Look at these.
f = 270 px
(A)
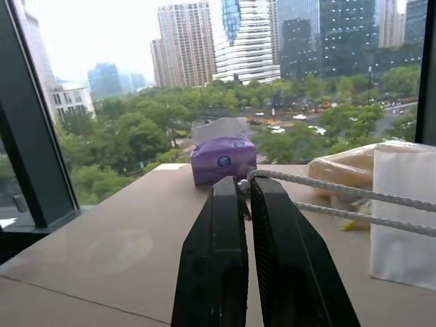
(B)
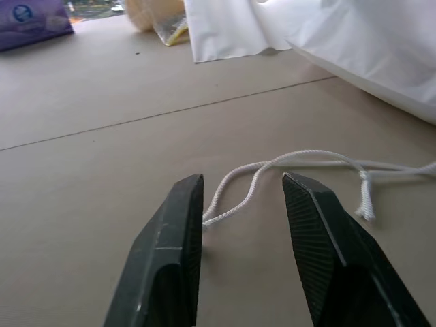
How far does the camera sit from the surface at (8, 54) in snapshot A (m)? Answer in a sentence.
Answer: The z-distance from the camera to the surface at (8, 54) in snapshot A is 0.88 m.
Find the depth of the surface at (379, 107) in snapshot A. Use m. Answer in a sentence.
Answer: The distance between the camera and the surface at (379, 107) in snapshot A comes out to 0.95 m.
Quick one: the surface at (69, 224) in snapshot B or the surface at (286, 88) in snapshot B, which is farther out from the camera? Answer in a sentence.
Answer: Between the surface at (286, 88) in snapshot B and the surface at (69, 224) in snapshot B, the one lying at greater depth is the surface at (286, 88) in snapshot B.
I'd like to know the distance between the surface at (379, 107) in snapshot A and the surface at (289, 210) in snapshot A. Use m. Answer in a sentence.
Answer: The surface at (379, 107) in snapshot A and the surface at (289, 210) in snapshot A are 1.06 m apart.
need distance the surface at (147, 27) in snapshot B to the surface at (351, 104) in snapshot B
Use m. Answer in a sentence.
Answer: The vector from the surface at (147, 27) in snapshot B to the surface at (351, 104) in snapshot B has a length of 0.31 m.
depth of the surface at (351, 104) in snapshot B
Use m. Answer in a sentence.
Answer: From where the picture was taken, the surface at (351, 104) in snapshot B is about 0.20 m away.
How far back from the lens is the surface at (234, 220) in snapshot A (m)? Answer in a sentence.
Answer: The surface at (234, 220) in snapshot A lies at roughly 0.07 m from the camera.
